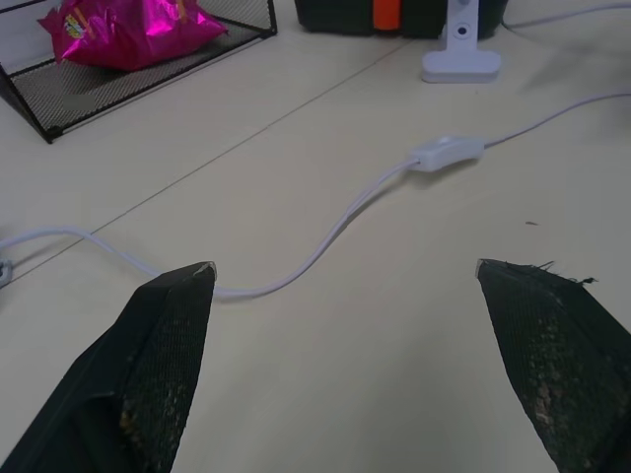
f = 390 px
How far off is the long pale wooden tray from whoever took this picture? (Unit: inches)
not in view
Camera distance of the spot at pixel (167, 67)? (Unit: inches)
20.2 in
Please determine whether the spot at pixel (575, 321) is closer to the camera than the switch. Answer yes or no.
yes
